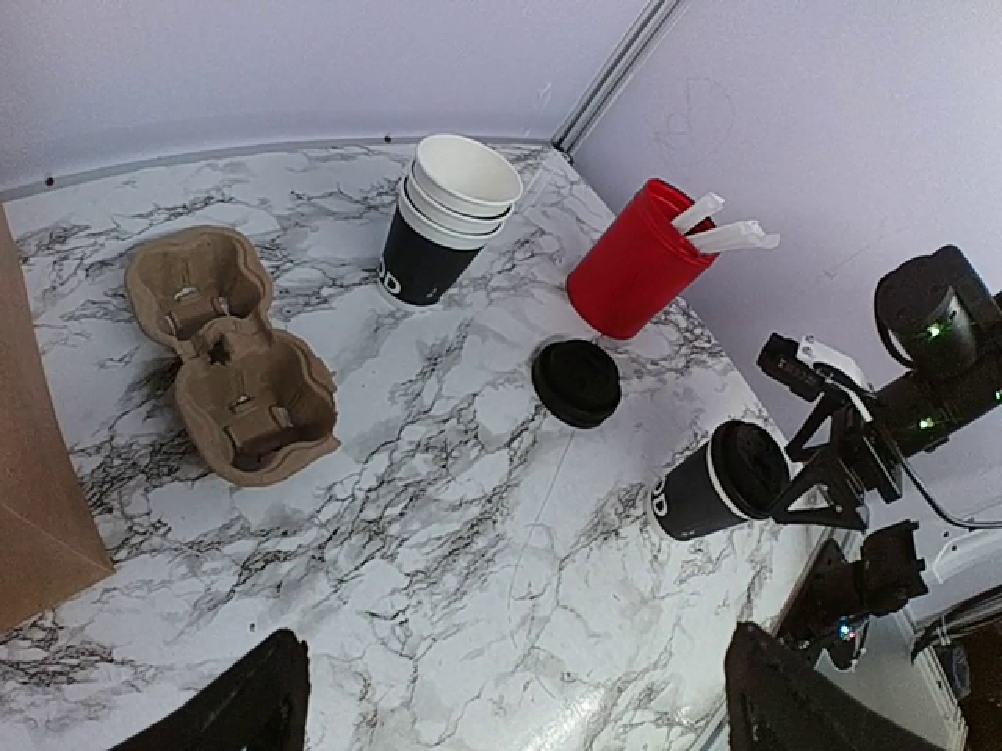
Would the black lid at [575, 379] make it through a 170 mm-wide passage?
yes
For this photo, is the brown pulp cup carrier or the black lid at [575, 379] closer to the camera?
the brown pulp cup carrier
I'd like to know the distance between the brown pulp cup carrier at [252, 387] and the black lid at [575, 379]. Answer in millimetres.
278 mm
